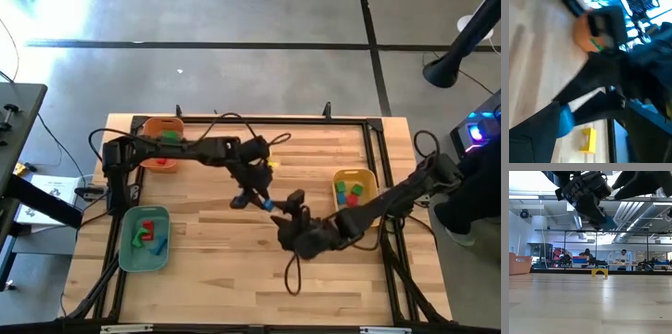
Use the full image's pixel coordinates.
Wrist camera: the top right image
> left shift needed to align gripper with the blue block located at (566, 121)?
yes
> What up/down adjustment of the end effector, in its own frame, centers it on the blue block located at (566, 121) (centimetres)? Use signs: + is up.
-4
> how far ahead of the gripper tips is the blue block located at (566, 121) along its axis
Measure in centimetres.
3
